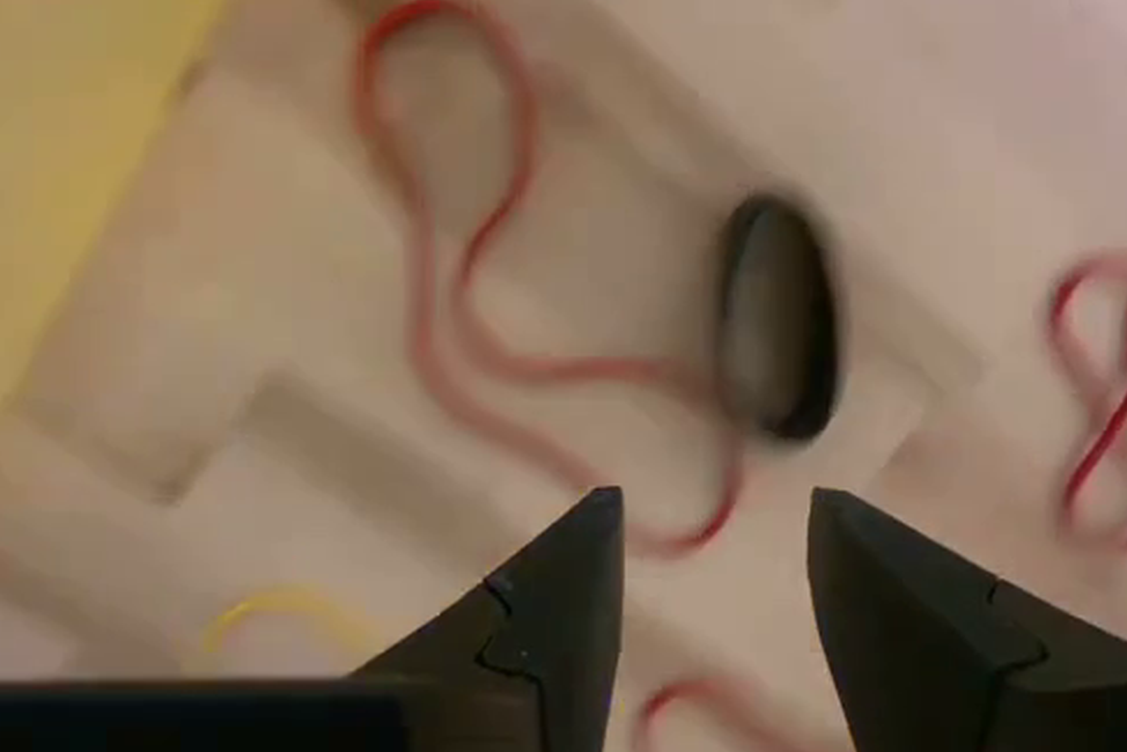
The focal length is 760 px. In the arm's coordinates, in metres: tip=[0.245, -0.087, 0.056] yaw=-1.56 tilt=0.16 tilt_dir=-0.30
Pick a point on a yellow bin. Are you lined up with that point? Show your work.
Yellow bin: pixel (56, 63)
Spot straight below the gripper: (689, 419)
Gap right in the image: about -0.129 m
Gap up in the image: about 0.076 m
Image right, in the arm's axes = (cos(yaw), sin(yaw)) = (cos(-1.56), sin(-1.56)) = (0.011, -1.000)
Image up, in the arm's axes = (-sin(yaw), cos(yaw)) = (1.000, 0.011)
Move = gap right * image right + gap up * image up = -0.129 * (0.011, -1.000) + 0.076 * (1.000, 0.011) = (0.075, 0.130) m
Target = tip + move = (0.245, -0.087) + (0.075, 0.130) = (0.320, 0.043) m
Length of the move = sqrt(0.075^2 + 0.130^2) = 0.150 m
Lined up (within 0.02 m)? 0.150 >= 0.02, so no
